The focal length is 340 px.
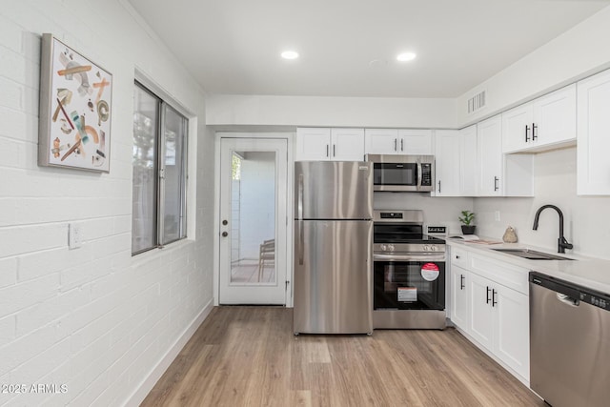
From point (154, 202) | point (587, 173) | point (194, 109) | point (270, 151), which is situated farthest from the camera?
point (270, 151)

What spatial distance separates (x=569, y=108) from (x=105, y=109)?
288 centimetres

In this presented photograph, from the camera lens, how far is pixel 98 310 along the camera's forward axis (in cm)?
168

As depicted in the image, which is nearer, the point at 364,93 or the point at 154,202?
the point at 154,202

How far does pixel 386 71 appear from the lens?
2965mm

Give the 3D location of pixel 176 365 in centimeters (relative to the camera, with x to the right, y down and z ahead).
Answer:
(-99, 126, 263)

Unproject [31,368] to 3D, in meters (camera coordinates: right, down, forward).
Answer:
(-1.01, 0.61, 1.25)

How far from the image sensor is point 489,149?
3.31 m

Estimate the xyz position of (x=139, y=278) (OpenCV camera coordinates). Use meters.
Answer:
(-1.04, 0.47, 2.13)

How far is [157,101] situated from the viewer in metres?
2.65

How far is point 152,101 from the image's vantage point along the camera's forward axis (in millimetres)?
2562

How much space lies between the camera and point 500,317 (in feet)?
8.57

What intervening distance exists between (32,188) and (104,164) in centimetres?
45

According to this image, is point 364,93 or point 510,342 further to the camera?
point 364,93

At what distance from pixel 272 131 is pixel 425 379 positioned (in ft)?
9.60

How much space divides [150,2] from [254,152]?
7.43 ft

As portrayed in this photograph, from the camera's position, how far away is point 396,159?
3633 millimetres

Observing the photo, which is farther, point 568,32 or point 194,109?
point 194,109

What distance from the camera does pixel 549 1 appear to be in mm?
1908

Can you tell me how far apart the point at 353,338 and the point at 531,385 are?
1.44 meters

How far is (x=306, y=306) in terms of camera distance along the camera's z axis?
3277 millimetres

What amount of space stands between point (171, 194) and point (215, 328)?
1.44 m

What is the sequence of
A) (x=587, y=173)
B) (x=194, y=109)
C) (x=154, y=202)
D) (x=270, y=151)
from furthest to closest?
1. (x=270, y=151)
2. (x=194, y=109)
3. (x=154, y=202)
4. (x=587, y=173)
